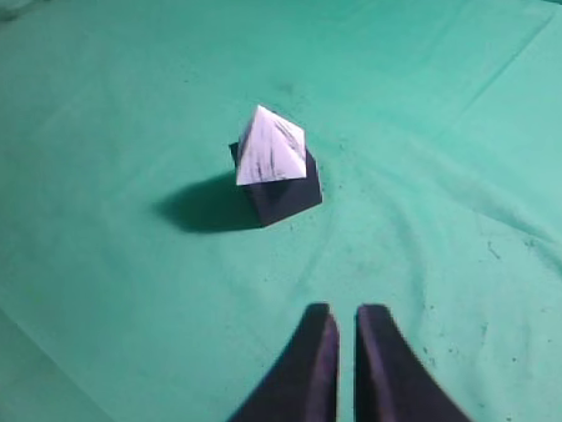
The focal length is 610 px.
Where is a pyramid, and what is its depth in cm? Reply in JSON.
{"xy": [272, 155], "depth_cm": 52.0}
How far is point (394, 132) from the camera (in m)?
0.637
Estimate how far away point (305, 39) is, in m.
0.780
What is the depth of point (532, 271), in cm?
50.1
